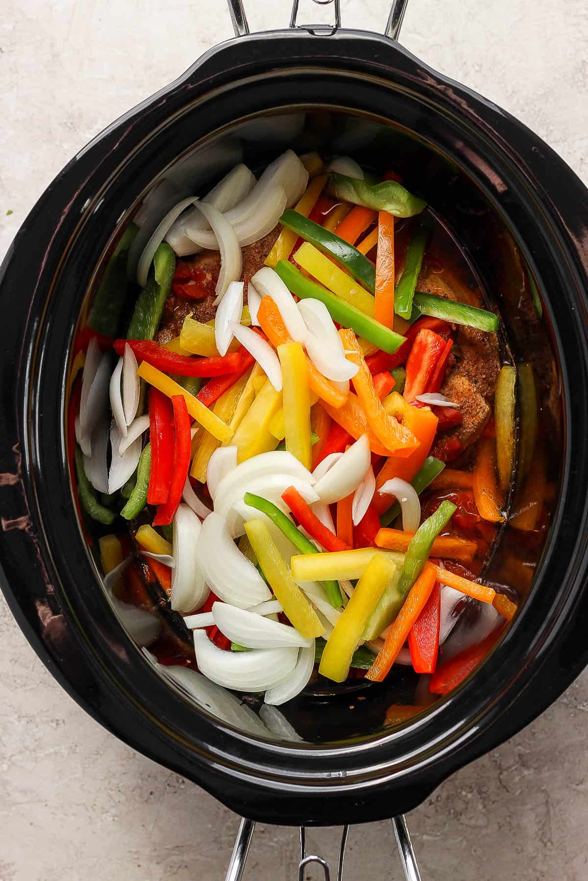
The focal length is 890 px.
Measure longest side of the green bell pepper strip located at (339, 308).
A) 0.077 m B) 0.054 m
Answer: A
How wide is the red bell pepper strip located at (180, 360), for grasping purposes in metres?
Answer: 0.010 m
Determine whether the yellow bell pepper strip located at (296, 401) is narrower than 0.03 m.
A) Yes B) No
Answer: A
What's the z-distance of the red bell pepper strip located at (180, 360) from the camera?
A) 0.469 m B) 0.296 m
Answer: A
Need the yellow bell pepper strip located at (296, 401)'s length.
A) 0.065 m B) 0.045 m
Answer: A
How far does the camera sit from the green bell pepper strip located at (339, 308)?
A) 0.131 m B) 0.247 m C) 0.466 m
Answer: C
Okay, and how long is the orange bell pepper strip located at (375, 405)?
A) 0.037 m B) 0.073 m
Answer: B
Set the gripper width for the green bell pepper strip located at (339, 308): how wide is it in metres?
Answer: 0.010 m
